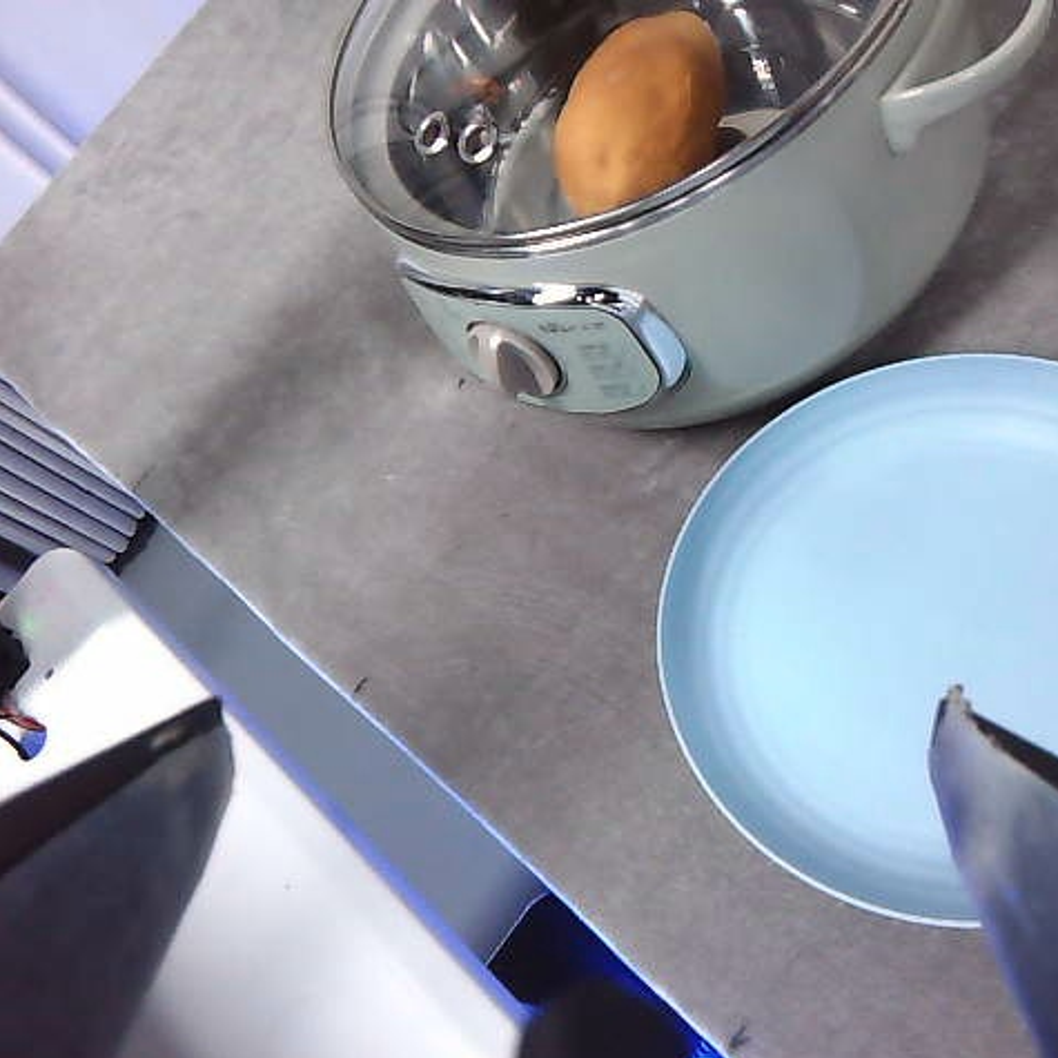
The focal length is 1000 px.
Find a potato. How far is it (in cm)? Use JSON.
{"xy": [644, 101], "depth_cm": 38.6}
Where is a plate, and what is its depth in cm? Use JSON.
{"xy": [1001, 524], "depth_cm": 36.0}
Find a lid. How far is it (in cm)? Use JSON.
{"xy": [451, 87], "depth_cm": 44.4}
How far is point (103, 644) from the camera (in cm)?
52.2
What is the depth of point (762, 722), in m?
0.365
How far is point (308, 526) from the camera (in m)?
0.506
